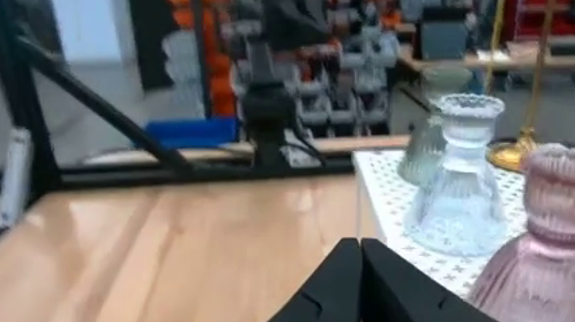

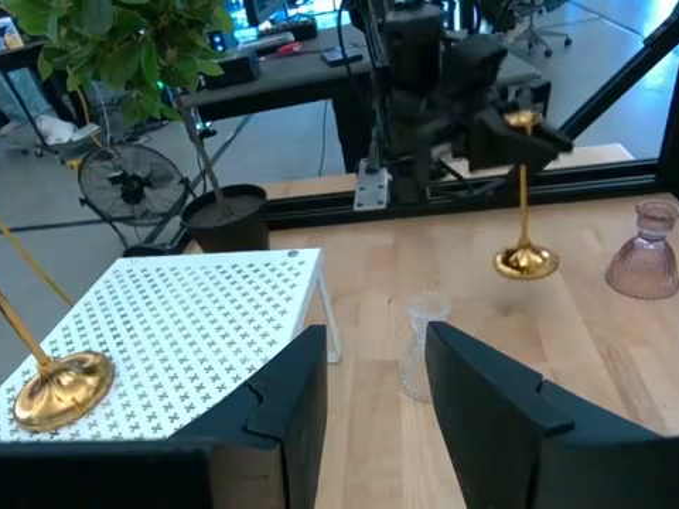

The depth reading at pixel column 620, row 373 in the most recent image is 414 millimetres.
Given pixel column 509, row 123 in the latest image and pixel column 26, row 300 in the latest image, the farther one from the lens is pixel column 26, row 300 in the latest image.
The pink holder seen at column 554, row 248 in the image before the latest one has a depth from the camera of 171 millimetres.
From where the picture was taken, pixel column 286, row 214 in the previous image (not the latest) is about 606 millimetres away.
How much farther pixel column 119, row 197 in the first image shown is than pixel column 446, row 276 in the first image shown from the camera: 441 millimetres.
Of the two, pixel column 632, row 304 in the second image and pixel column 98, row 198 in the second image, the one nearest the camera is pixel column 632, row 304 in the second image.
